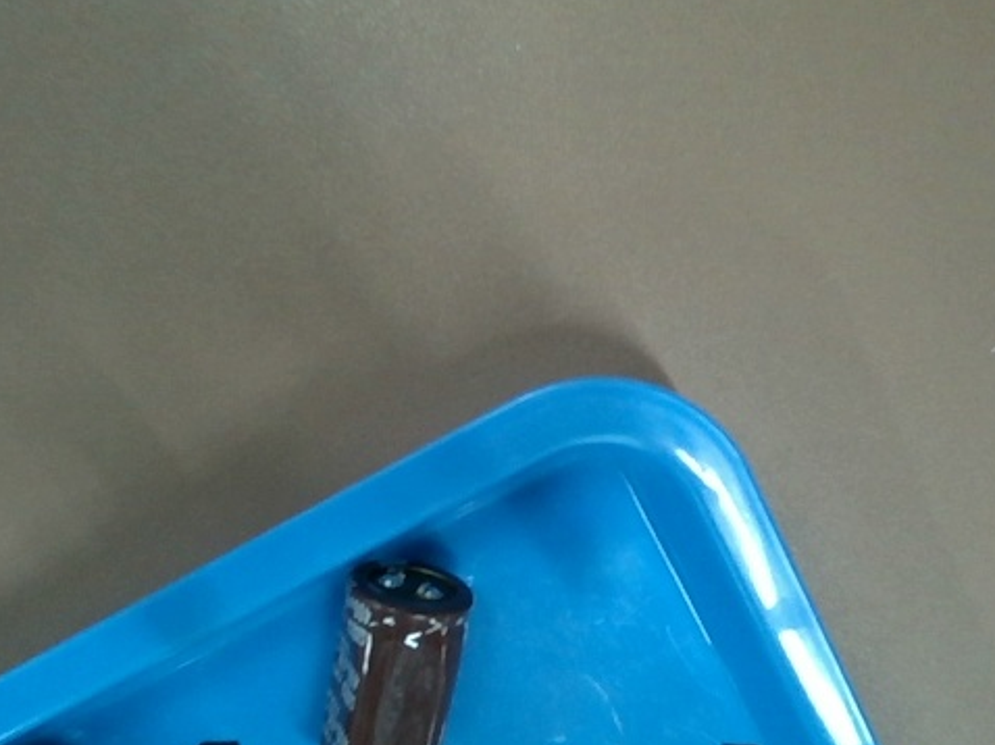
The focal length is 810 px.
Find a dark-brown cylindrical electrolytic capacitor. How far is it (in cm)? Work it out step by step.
Position in the image: (406, 610)
Opposite edges: (329, 689), (446, 711)
Size in pixels = √((446 − 329)² + (711 − 689)²) = 119 px
Physical size ≈ 2.8 cm
Distance = focal length × physical size / size in pixels = 810 × 2.8 / 119 = 19.1 cm
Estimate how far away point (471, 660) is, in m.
0.211
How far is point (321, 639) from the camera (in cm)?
20.7
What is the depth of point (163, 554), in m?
0.203
